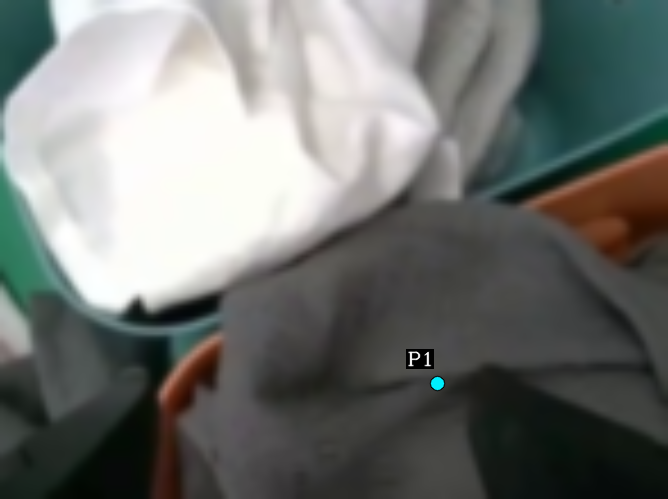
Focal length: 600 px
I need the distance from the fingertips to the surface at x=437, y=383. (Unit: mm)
96 mm.
